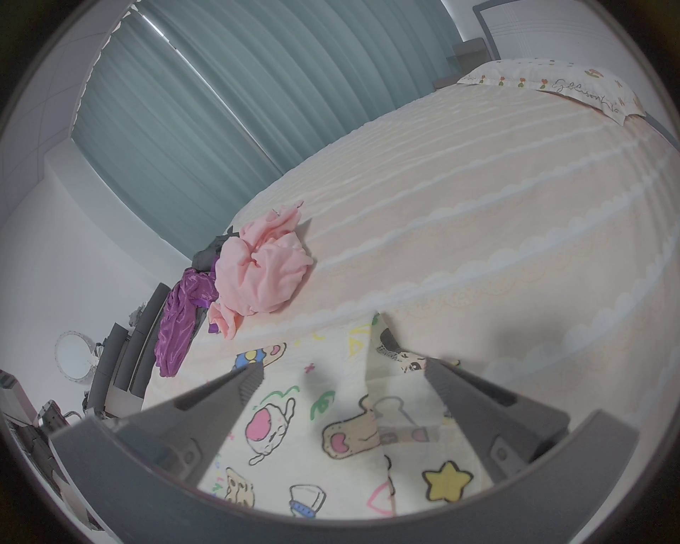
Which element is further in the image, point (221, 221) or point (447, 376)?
point (221, 221)

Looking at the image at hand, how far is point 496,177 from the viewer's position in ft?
0.520

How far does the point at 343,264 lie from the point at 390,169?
0.715 feet

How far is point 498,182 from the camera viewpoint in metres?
0.153

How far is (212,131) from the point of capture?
3.201 ft

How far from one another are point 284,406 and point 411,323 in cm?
10.6

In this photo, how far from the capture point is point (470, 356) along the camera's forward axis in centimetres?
9.5

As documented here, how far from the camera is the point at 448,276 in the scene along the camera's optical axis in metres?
0.135

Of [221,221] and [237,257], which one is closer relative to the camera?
[237,257]

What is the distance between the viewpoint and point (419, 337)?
121 mm

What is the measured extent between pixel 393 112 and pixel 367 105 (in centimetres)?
41.4

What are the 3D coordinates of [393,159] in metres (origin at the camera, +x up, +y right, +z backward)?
(0.224, 0.107, -0.322)

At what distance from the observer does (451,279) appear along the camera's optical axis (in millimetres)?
132

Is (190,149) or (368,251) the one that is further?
(190,149)

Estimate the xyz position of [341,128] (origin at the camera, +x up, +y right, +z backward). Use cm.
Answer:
(99.4, 1.3, -107.2)

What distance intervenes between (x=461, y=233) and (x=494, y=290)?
64mm

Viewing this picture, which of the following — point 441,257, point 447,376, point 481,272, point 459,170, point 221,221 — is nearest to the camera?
point 447,376

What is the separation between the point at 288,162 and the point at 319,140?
284 millimetres

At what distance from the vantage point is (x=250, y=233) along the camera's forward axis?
26.9 centimetres

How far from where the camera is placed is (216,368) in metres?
0.236

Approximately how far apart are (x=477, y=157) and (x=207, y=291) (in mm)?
596

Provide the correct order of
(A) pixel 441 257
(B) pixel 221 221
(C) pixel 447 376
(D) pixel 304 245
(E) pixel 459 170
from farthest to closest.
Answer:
(B) pixel 221 221 → (D) pixel 304 245 → (E) pixel 459 170 → (A) pixel 441 257 → (C) pixel 447 376

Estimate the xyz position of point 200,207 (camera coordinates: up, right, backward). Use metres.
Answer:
(0.621, -1.323, -1.429)
